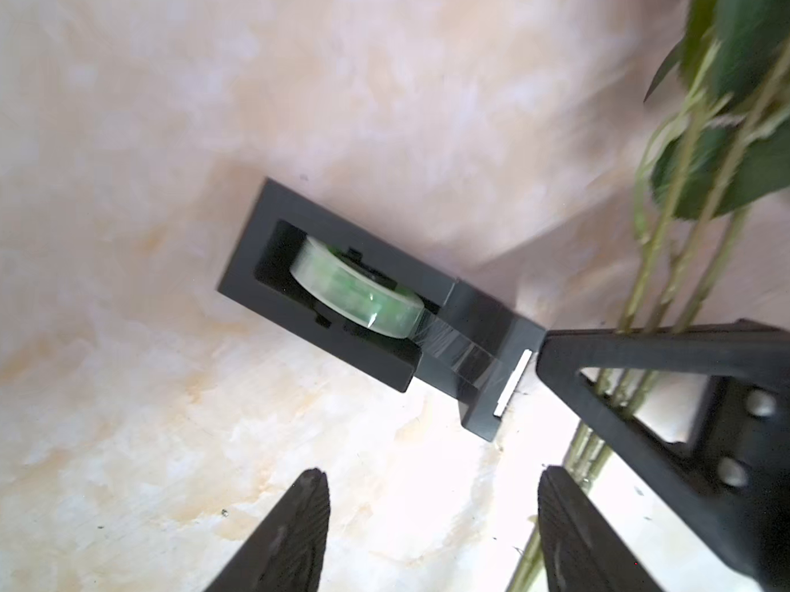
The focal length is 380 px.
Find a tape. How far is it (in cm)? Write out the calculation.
Position in the image: (372, 300)
Opposite edges: (295, 259), (501, 370)
Apparent span = √((501 − 295)² + (370 − 259)²) = 234 px
True span ≈ 8.0 cm
Depth = focal length × true span ÷ apparent span = 380 × 8.0 ÷ 234 = 13.0 cm
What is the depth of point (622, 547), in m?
0.069
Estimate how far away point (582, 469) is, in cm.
14.8
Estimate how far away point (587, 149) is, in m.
0.186
